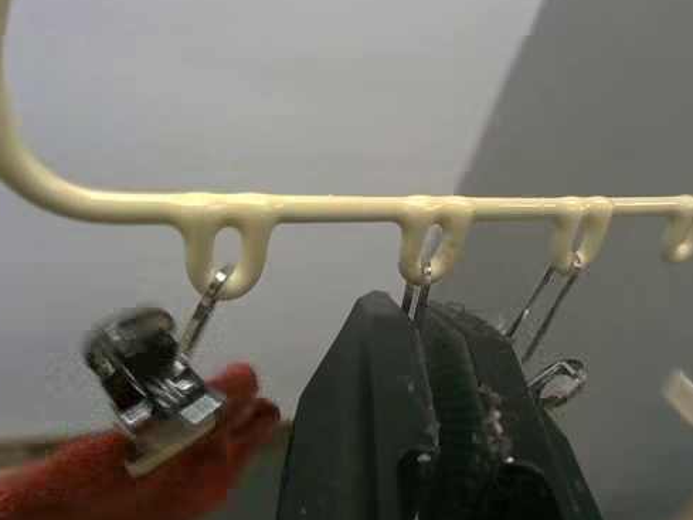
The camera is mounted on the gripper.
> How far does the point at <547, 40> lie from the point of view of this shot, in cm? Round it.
85 centimeters.
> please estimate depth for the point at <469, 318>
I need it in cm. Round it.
8 centimeters.
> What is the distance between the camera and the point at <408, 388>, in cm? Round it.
7 centimeters.
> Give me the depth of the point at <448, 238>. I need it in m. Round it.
0.10 meters.
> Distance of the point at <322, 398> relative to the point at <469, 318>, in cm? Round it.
3 centimeters.
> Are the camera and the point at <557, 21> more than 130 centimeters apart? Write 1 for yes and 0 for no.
0
